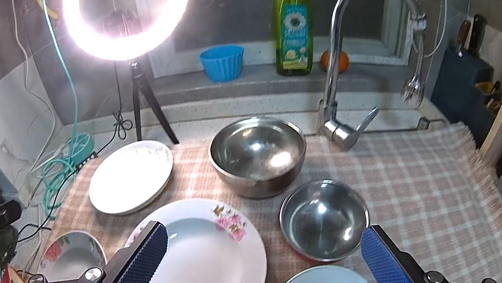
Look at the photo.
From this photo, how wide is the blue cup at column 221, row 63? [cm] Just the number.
10.1
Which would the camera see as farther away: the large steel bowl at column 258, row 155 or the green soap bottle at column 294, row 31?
green soap bottle
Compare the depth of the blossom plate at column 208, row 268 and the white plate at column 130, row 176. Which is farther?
white plate
